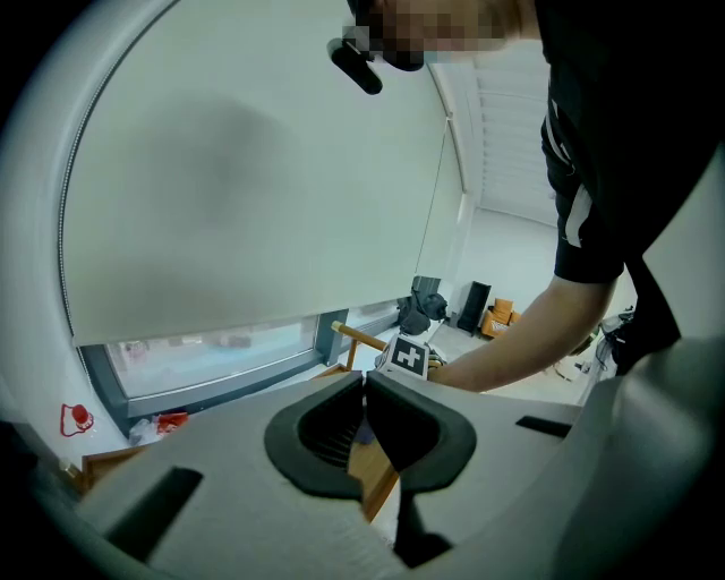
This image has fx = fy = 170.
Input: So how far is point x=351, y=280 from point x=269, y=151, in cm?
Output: 55.5 centimeters
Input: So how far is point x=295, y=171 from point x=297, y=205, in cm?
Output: 9.5 centimeters
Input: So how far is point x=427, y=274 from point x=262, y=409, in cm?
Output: 195.0 centimeters
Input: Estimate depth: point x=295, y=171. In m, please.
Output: 0.393 meters
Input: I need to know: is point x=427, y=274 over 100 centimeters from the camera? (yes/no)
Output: yes
